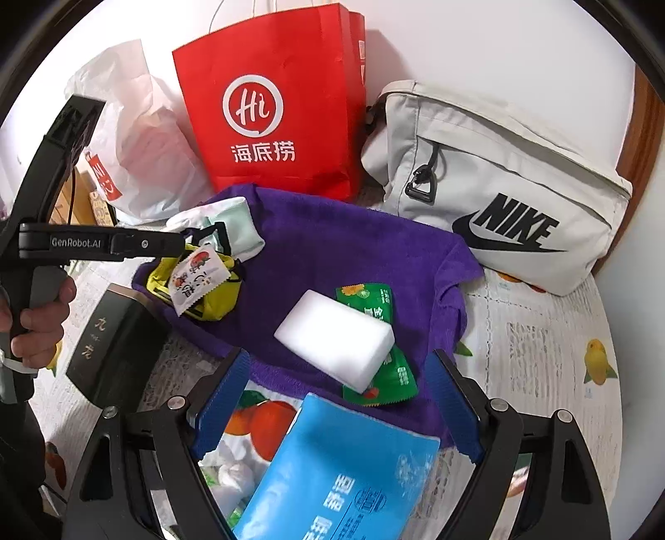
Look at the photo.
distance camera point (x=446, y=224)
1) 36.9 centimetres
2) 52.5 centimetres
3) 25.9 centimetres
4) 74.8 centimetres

3

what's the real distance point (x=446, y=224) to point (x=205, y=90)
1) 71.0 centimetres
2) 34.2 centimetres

2

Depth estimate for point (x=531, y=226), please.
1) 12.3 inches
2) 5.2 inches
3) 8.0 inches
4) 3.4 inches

3

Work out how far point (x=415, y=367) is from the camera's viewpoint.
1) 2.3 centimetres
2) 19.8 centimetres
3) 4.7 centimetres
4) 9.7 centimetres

2

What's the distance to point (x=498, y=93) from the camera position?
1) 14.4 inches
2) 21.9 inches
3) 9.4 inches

3

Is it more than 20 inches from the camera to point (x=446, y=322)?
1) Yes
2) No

2

